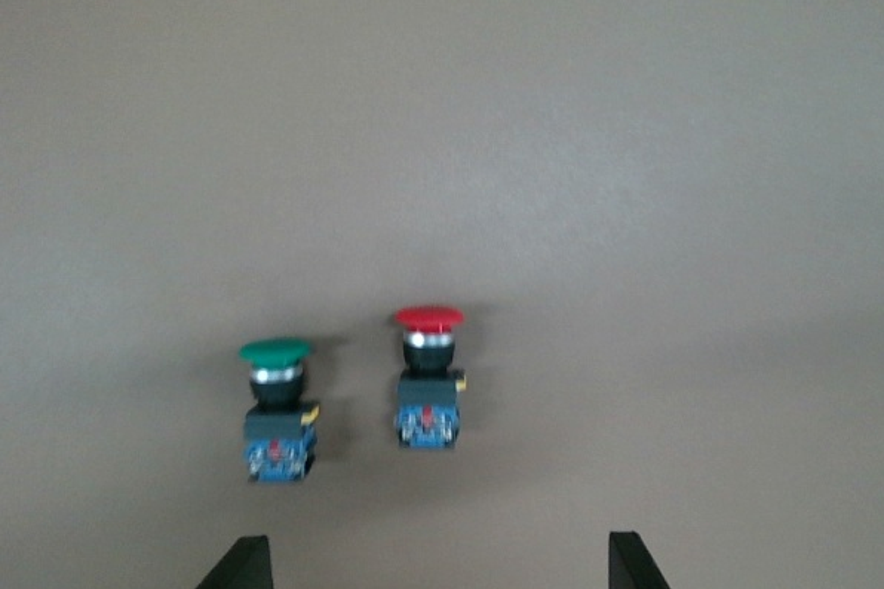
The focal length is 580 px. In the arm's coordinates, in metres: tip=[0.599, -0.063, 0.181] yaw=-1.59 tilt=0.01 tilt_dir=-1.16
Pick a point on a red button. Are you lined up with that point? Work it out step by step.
Red button: at (426, 376)
Spot straight below the gripper: (452, 408)
Error right in the image ≈ -0.014 m
Error up in the image ≈ 0.018 m
Image right, in the arm's axes = (cos(yaw), sin(yaw)) = (cos(-1.59), sin(-1.59)) = (-0.019, -1.000)
Image up, in the arm's axes = (-sin(yaw), cos(yaw)) = (1.000, -0.019)
Move = error right × image right + error up × image up = -0.014 × (-0.019, -1.000) + 0.018 × (1.000, -0.019) = (0.018, 0.014) m
Target = tip + move = (0.599, -0.063) + (0.018, 0.014) = (0.617, -0.049) m
Length of the move = √(0.018² + 0.014²) = 0.023 m
Lined up (within 0.02 m)? 0.023 ≥ 0.02, so no
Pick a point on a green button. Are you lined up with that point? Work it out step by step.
Green button: at (278, 405)
Spot straight below the gripper: (452, 408)
Error right in the image ≈ -0.099 m
Error up in the image ≈ 0.002 m
Image right, in the arm's axes = (cos(yaw), sin(yaw)) = (cos(-1.59), sin(-1.59)) = (-0.019, -1.000)
Image up, in the arm's axes = (-sin(yaw), cos(yaw)) = (1.000, -0.019)
Move = error right × image right + error up × image up = -0.099 × (-0.019, -1.000) + 0.002 × (1.000, -0.019) = (0.004, 0.099) m
Target = tip + move = (0.599, -0.063) + (0.004, 0.099) = (0.603, 0.036) m
Length of the move = √(0.004² + 0.099²) = 0.099 m
Lined up (within 0.02 m)? 0.099 ≥ 0.02, so no
